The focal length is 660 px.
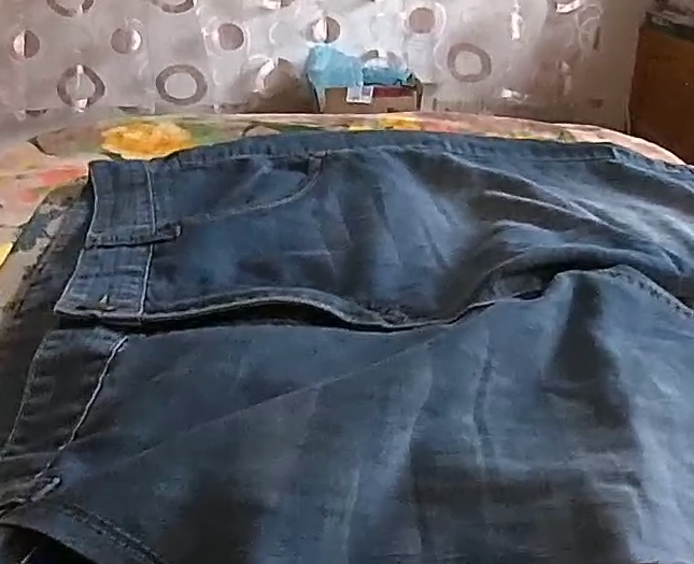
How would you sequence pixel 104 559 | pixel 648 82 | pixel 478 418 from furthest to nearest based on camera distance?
pixel 648 82, pixel 478 418, pixel 104 559

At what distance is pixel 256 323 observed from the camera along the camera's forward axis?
0.291 m

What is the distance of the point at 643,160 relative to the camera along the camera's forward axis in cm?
54.0

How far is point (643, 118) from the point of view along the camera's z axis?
2.108 metres

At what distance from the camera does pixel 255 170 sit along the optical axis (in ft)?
1.551

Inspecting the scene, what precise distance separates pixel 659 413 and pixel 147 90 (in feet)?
6.544

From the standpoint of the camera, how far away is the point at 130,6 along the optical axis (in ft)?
5.994

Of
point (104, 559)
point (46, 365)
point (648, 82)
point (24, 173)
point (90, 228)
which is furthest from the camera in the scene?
point (648, 82)

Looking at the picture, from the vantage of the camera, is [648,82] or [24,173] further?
[648,82]

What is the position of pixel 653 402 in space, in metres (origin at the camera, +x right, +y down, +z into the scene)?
(0.122, 0.044, 0.240)

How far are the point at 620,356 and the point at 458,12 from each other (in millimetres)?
1968

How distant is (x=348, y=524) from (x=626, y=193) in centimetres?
40.6

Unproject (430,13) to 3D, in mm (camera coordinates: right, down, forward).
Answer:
(265, -862, 1991)

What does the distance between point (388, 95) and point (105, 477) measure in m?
1.827

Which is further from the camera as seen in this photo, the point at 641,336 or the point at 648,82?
the point at 648,82

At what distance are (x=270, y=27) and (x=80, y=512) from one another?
6.446ft

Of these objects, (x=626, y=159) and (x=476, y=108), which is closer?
(x=626, y=159)

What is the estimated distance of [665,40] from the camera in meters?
1.949

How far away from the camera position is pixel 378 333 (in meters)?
0.287

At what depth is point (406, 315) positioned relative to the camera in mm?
317

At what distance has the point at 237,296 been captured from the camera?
30.5 cm

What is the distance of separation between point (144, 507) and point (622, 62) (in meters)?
2.333

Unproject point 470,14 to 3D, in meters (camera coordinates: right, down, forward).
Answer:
(0.393, -0.869, 1.996)
